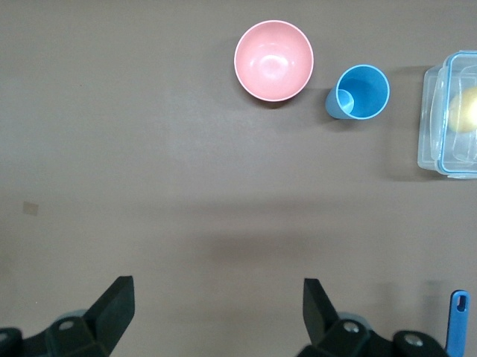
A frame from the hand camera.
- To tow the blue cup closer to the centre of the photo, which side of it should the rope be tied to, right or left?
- Left.
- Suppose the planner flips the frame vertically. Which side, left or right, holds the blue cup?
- Right.
